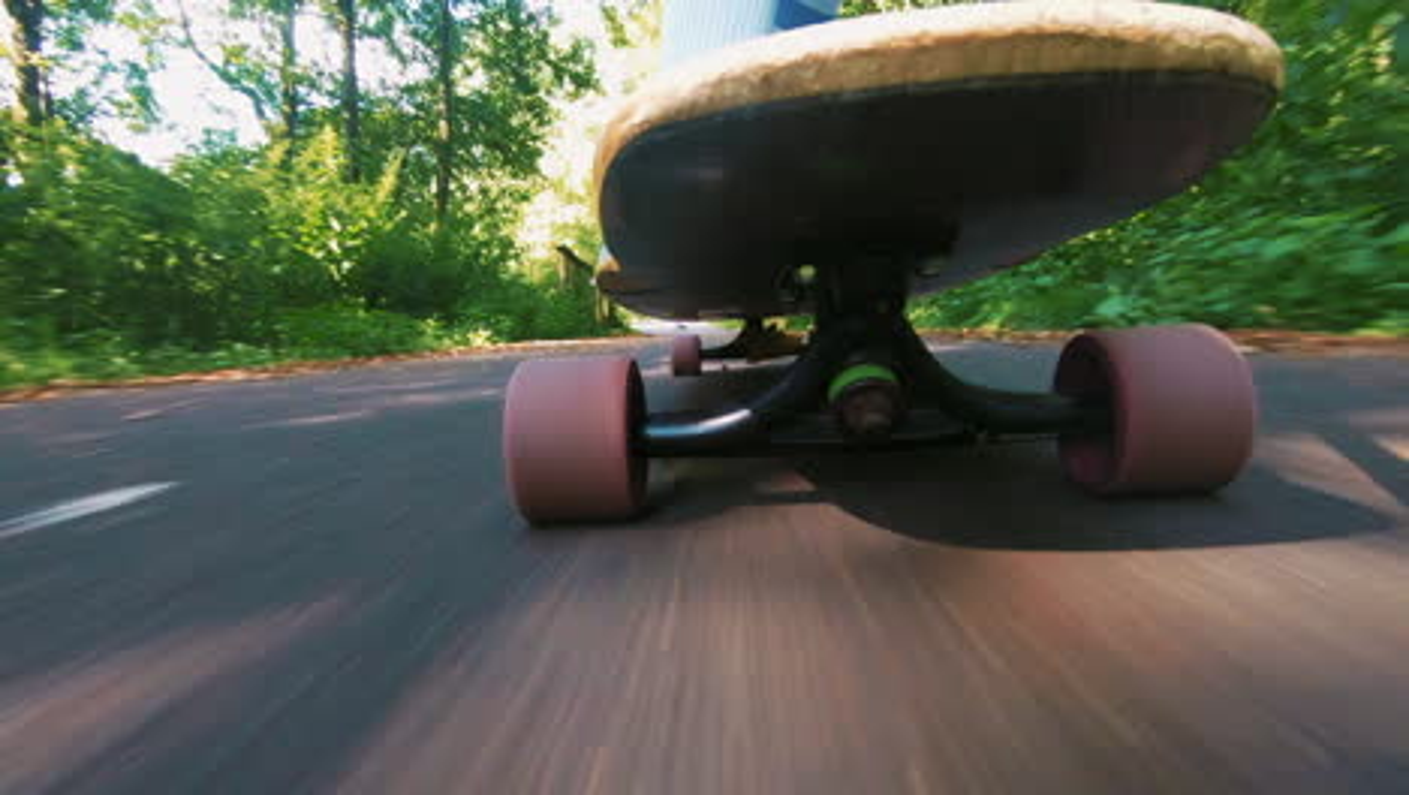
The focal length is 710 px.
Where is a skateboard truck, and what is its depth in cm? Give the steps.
Position in the image: (889, 405)
Endpoints: (504, 429), (1250, 392)
Apparent span = sqrt((1250 - 504)**2 + (429 - 392)**2) = 747 px
Physical span ~ 25.4 cm
Distance = focal length * physical span / apparent span = 710 * 25.4 / 747 = 24.1 cm
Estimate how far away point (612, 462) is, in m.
0.237
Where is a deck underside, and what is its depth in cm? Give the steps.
Position in the image: (901, 182)
Endpoints: (606, 236), (1269, 109)
Apparent span = sqrt((1269 - 606)**2 + (236 - 109)**2) = 675 px
Physical span ~ 20.8 cm
Distance = focal length * physical span / apparent span = 710 * 20.8 / 675 = 21.9 cm
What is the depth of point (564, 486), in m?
0.237
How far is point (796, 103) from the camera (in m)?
0.181
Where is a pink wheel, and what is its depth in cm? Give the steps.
Position in the image: (1160, 411)
Endpoints: (1055, 386), (1256, 414)
Apparent span = sqrt((1256 - 1055)**2 + (414 - 386)**2) = 203 px
Physical span ~ 6.5 cm
Distance = focal length * physical span / apparent span = 710 * 6.5 / 203 = 22.7 cm
